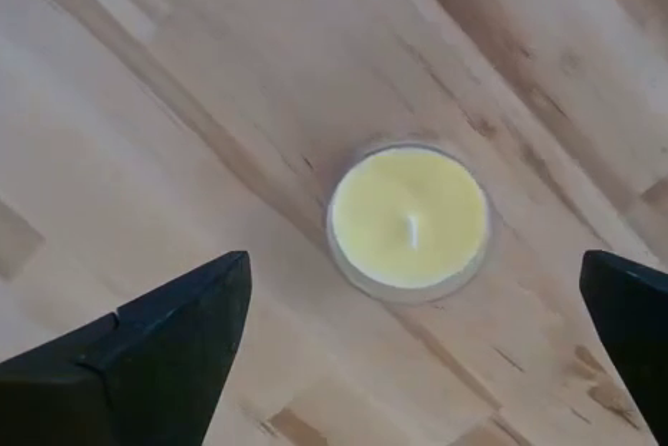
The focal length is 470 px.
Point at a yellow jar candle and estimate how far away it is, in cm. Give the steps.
Location: (409, 221)
Edges: (328, 223), (488, 223)
Size in the image = 488 - 328 = 160 px
Physical size: about 4.9 cm
Depth = focal length * physical size / size in the image = 470 * 4.9 / 160 = 14.4 cm
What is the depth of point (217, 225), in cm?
19.0
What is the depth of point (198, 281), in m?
0.09
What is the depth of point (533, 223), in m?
0.18
